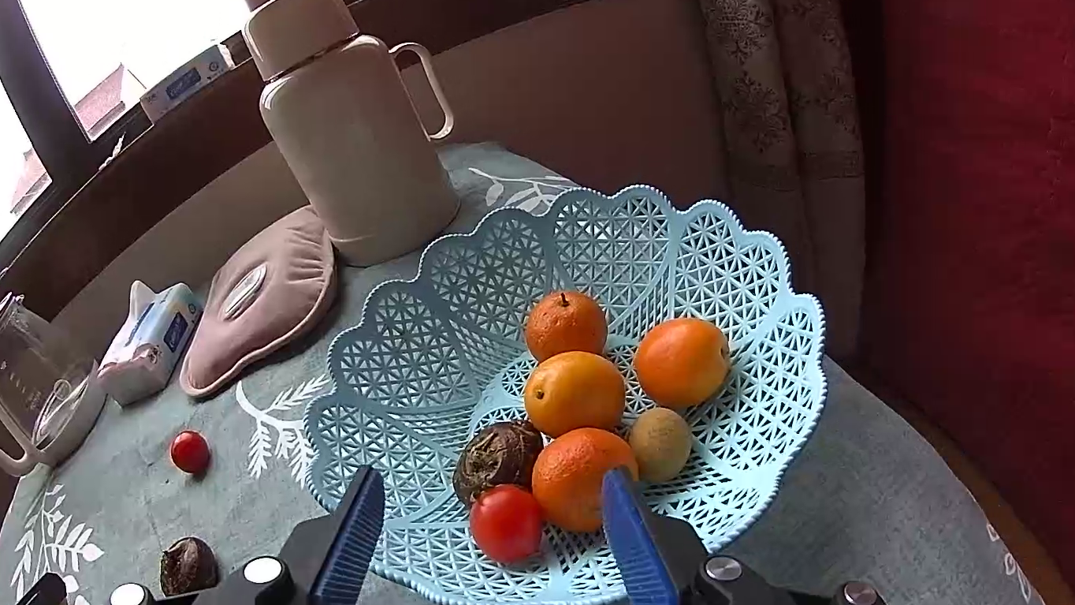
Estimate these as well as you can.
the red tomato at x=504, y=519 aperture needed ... 2.6 cm.
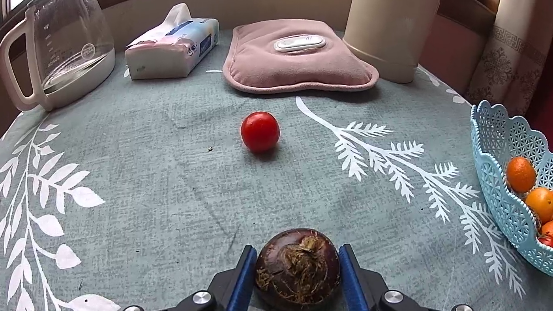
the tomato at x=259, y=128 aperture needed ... 2.8 cm.
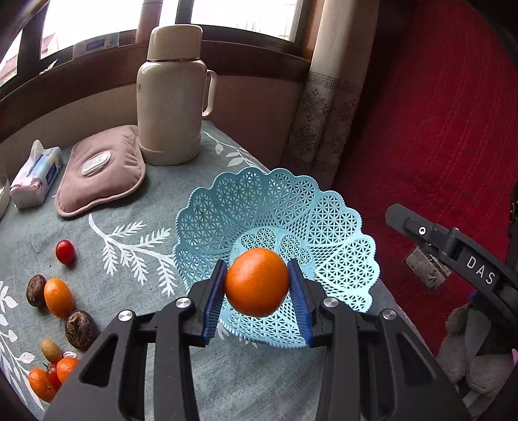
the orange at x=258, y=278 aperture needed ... 3.4 cm.
